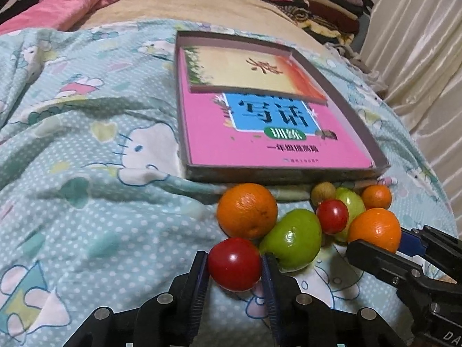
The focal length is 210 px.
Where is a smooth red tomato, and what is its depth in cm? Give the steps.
Position in the image: (235, 264)
Edge pixels: (234, 237), (234, 292)
Size in pixels = 292 − 237 = 55 px
Real size ≈ 3.1 cm
Depth = focal length × real size ÷ size in pixels = 210 × 3.1 ÷ 55 = 11.8 cm
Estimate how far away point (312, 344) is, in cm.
5.4
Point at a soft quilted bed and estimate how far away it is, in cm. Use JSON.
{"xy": [84, 180], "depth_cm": 11.7}
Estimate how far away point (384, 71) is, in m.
1.15
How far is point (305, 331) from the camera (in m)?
0.06
